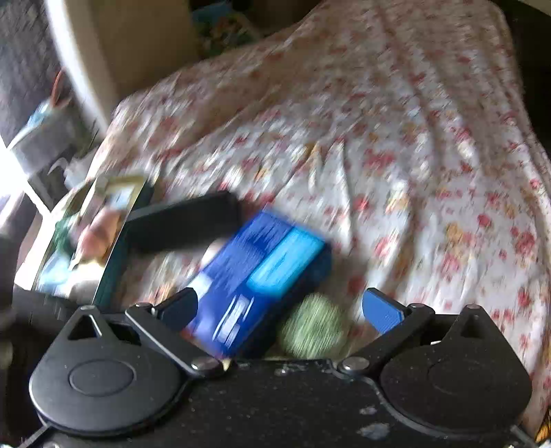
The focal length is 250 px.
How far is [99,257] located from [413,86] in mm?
741

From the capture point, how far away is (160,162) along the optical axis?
17.90 inches

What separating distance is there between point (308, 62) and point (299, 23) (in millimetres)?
306

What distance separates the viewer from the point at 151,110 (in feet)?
1.52

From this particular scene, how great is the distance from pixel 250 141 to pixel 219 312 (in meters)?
0.32

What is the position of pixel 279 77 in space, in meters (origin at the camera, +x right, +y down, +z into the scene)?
(-0.007, -0.367, 0.559)

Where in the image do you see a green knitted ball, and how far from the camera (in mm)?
(312,331), 212 mm

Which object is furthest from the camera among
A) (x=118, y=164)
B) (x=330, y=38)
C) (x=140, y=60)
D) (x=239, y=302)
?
(x=330, y=38)

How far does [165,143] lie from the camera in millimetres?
476

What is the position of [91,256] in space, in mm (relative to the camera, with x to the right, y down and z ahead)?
(-325, 50, 347)

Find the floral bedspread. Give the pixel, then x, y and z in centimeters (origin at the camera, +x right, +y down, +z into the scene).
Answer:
[413,138], at (22.9, -15.4, 39.0)

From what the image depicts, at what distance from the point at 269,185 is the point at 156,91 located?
393 mm

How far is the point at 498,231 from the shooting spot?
252 mm

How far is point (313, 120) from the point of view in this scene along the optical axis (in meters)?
0.46

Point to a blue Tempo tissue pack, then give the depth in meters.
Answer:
[262, 276], 0.240 meters

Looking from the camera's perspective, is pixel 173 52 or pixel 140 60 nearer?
pixel 140 60

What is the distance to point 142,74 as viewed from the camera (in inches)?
22.65

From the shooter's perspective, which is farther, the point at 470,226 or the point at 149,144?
the point at 149,144

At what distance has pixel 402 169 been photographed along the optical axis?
0.35 m

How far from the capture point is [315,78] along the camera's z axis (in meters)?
0.57
